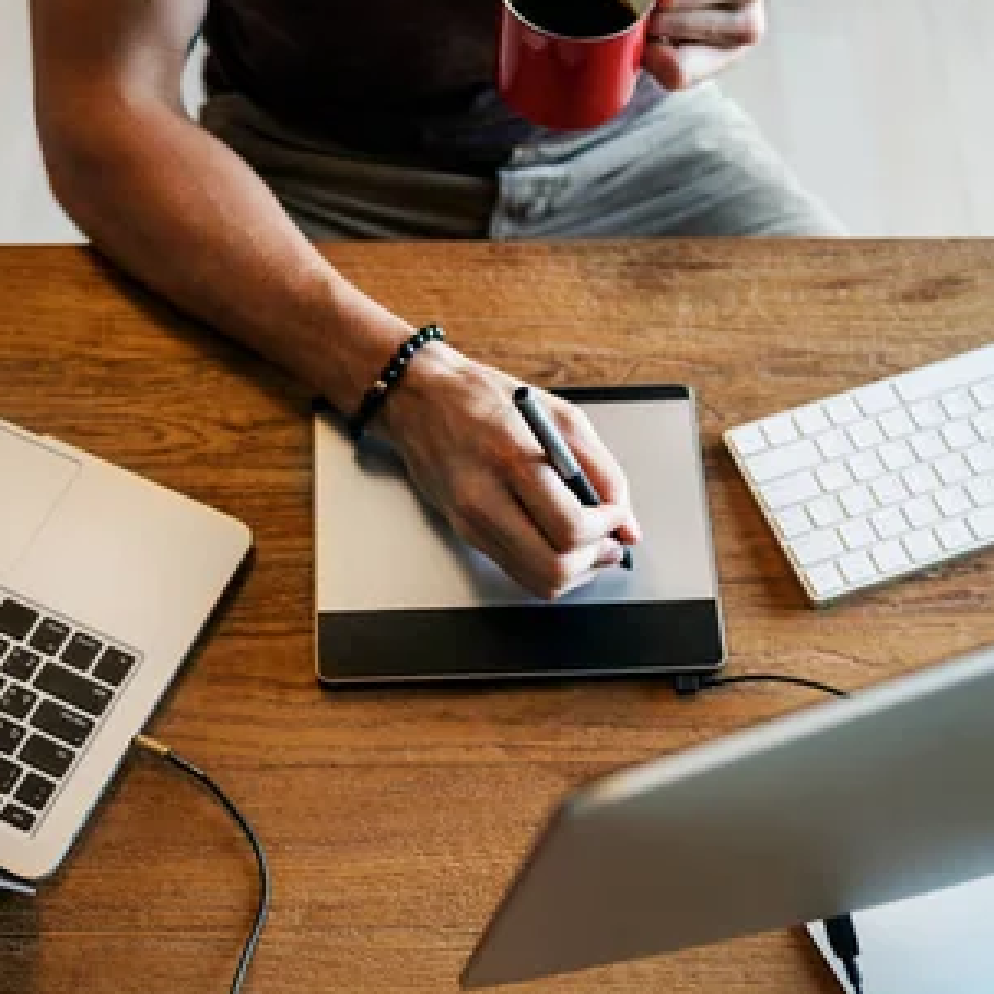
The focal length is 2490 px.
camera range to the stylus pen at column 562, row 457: 1.35 metres.
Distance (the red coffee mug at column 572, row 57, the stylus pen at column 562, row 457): 0.22 metres.
